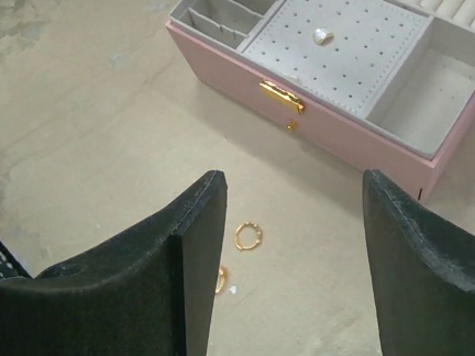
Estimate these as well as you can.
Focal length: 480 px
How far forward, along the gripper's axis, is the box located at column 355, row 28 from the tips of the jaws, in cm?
Approximately 19.2 centimetres

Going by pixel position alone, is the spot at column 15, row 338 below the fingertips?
Yes

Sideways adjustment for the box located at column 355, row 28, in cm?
Right: 4.3 centimetres

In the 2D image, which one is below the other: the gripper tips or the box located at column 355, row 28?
The gripper tips

